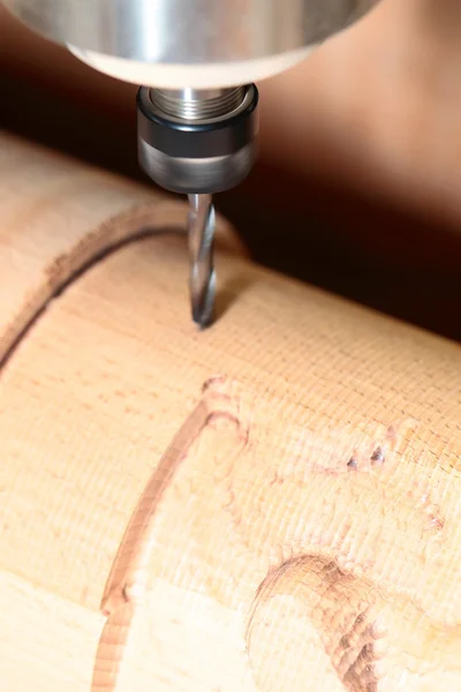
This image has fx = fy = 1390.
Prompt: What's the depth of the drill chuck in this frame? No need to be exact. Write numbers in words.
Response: thirty-one centimetres

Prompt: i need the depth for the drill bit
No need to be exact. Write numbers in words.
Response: thirty-six centimetres

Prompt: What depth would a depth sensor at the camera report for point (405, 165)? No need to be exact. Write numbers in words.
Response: forty-four centimetres

